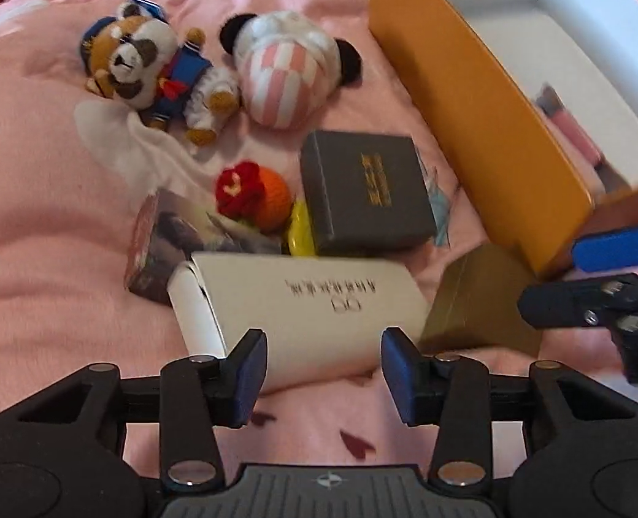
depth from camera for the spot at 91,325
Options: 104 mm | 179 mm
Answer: 179 mm
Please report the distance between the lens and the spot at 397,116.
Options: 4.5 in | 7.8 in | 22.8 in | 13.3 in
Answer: 13.3 in
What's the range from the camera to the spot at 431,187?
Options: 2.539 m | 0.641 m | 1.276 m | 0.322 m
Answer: 0.322 m
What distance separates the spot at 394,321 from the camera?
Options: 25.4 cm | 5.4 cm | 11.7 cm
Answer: 25.4 cm
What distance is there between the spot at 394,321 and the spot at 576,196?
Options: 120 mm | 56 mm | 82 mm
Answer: 120 mm
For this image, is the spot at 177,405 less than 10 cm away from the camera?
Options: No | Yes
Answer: Yes
